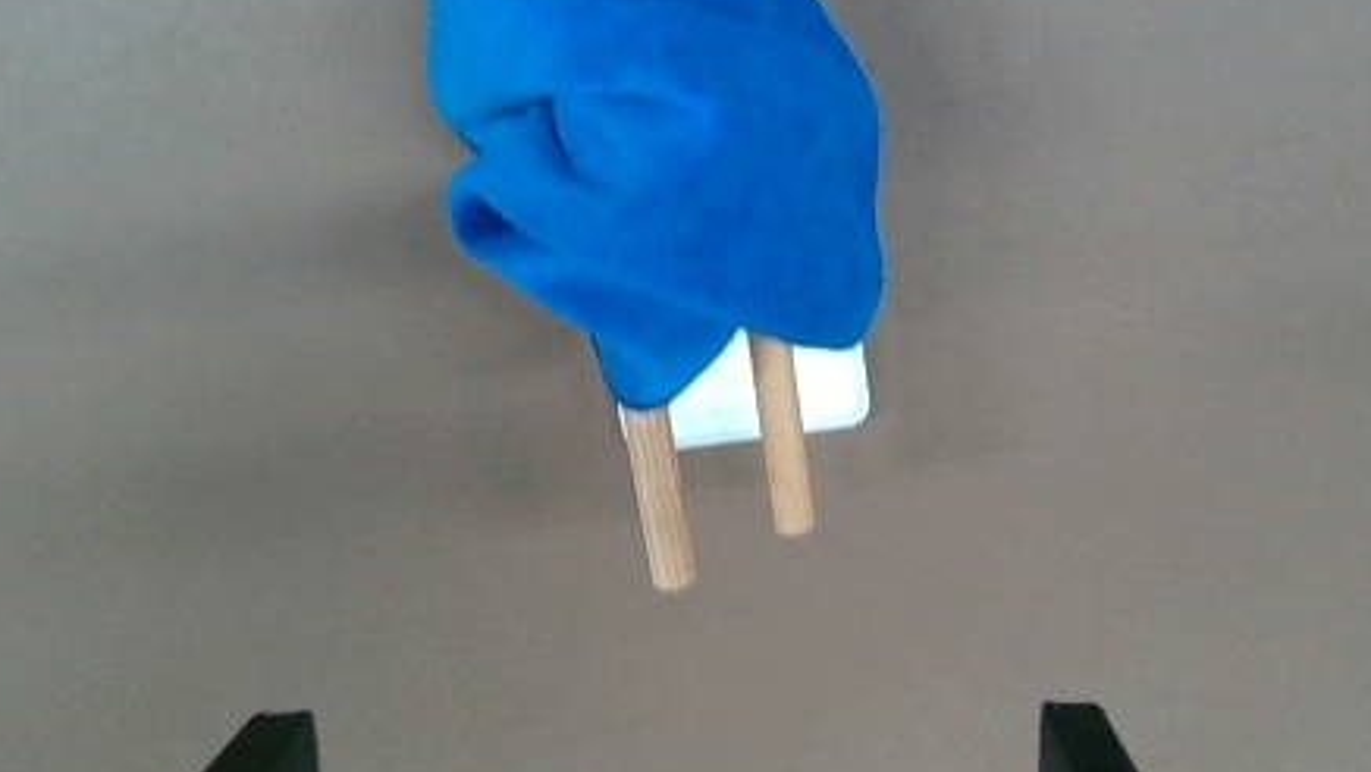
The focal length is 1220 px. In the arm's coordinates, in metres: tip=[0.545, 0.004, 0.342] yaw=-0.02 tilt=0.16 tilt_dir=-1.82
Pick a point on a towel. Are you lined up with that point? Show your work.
Towel: at (650, 92)
Going straight down, the gripper lands at: (753, 306)
Error right in the picture ≈ -0.026 m
Error up in the picture ≈ 0.067 m
Picture right, in the arm's axes = (cos(yaw), sin(yaw)) = (cos(-0.02), sin(-0.02)) = (1.000, -0.020)
Picture up, in the arm's axes = (-sin(yaw), cos(yaw)) = (0.020, 1.000)
Move = error right × picture right + error up × picture up = -0.026 × (1.000, -0.020) + 0.067 × (0.020, 1.000) = (-0.025, 0.068) m
Target = tip + move = (0.545, 0.004) + (-0.025, 0.068) = (0.520, 0.072) m
Distance to move = √((-0.025)² + 0.068²) = 0.072 m
Lined up (within 0.02 m)? 0.072 ≥ 0.02, so no
